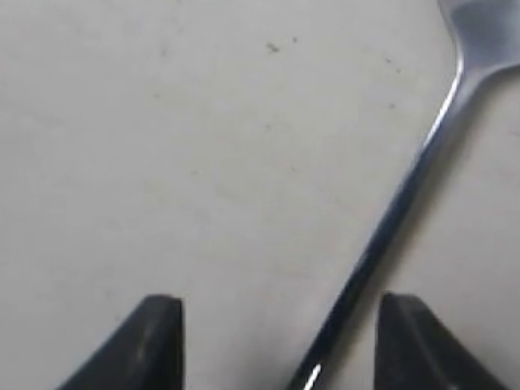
1. How far do the fingertips need to slide left or right to match up with the spoon at pixel <410, 197>, in centimetres?
Right: 2.5 centimetres
2. From the camera's perspective on the wrist, up or down to point at the spoon at pixel <410, 197>?
Up
